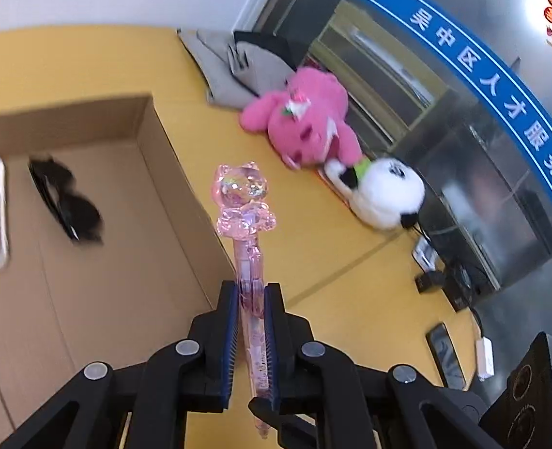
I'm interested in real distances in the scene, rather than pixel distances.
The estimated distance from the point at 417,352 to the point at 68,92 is 76.6 cm.
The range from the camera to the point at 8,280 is 21.1 cm.
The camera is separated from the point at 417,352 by 45.9 cm.
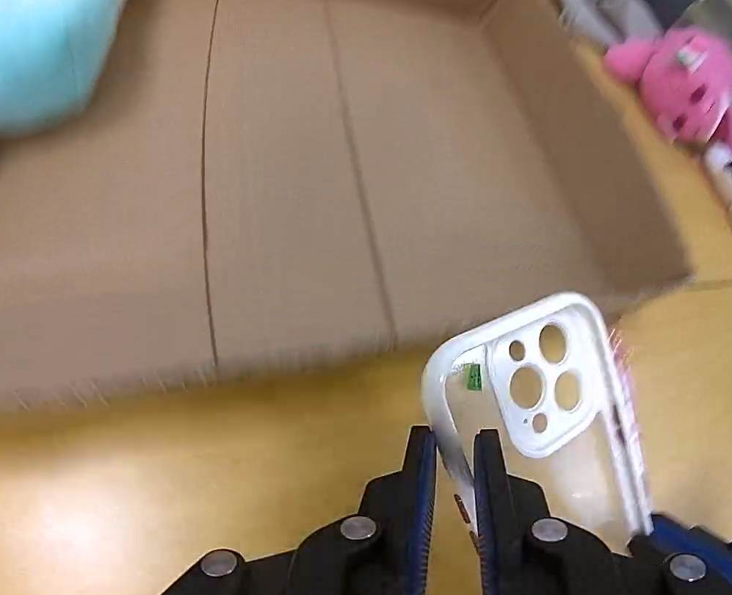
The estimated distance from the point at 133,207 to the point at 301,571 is 20.4 cm.
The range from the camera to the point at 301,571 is 6.5 cm.
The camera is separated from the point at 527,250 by 28.3 cm.
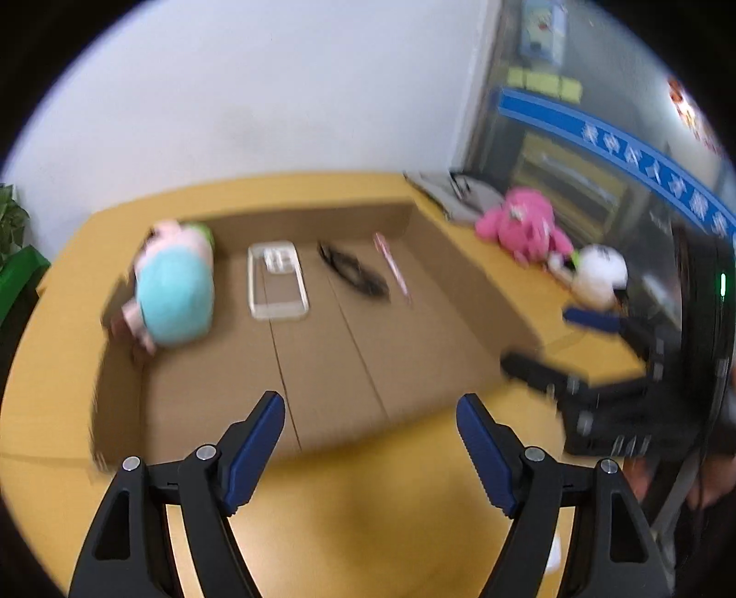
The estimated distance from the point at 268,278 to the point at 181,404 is 21.4 cm.
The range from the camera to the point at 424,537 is 19.0 cm.
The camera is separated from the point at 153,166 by 54.9 cm.
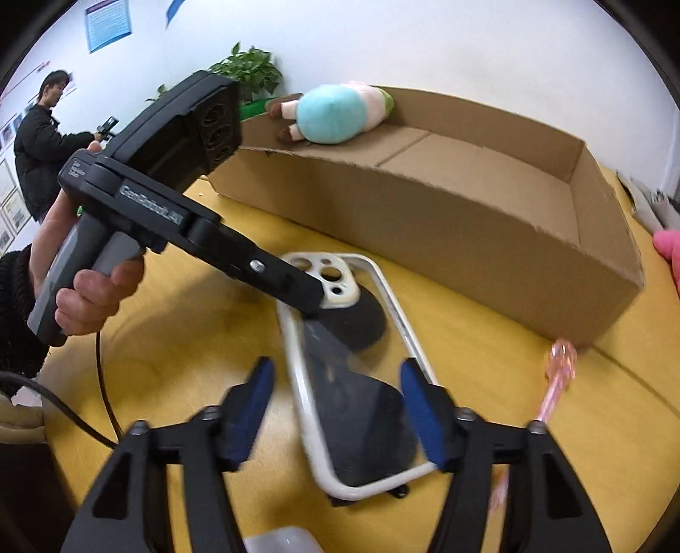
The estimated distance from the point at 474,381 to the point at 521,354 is 4.4 cm.
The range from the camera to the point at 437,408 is 8.3 cm.
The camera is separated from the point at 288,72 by 96.4 cm.
